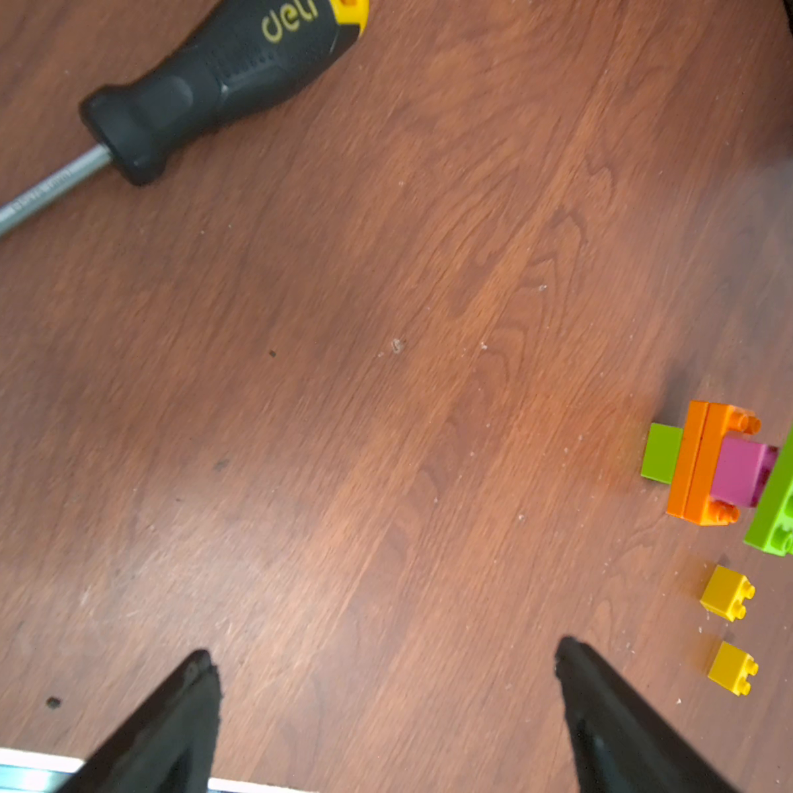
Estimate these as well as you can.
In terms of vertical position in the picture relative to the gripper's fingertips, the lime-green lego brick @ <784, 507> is further up.
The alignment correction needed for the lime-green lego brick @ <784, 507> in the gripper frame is 8.0 inches right and 2.4 inches down.
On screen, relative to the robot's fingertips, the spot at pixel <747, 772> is lower.
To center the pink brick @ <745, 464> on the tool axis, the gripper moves 7.5 inches right and 1.8 inches down.
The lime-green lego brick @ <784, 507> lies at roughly 9.1 inches from the camera.
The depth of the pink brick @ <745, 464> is 9.5 inches.
